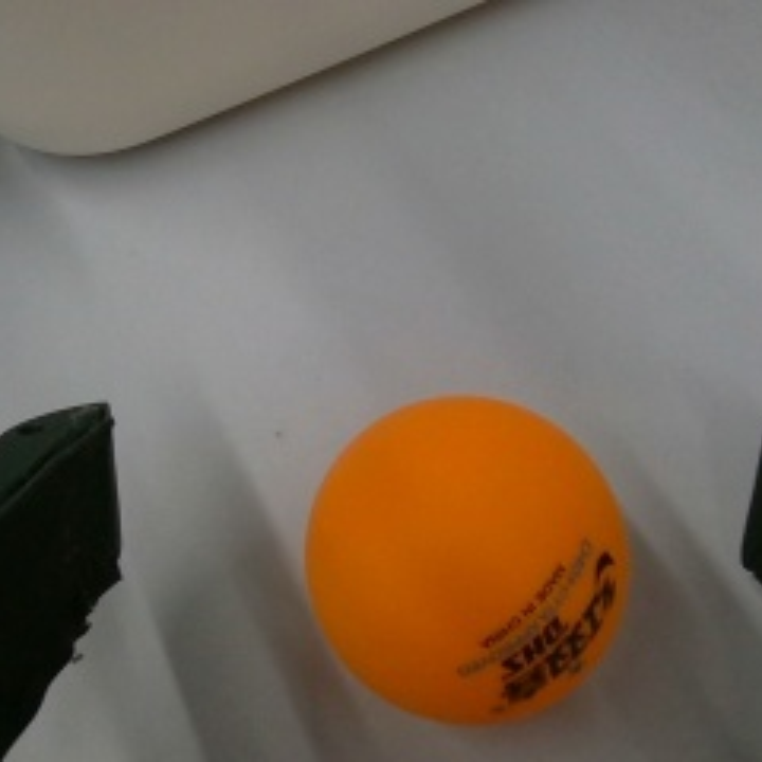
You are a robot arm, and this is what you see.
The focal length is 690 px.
- To pick up the orange ball, how wide is it across? (in meters) Format: JSON
- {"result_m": 0.037}
- how far away is the orange ball from the camera in this shot
(in meters) Format: JSON
- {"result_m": 0.071}
